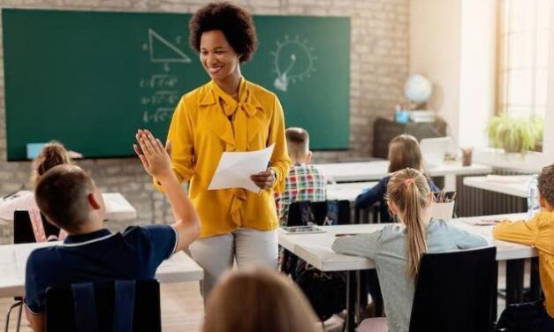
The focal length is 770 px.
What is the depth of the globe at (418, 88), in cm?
719.1
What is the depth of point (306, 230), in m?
3.488
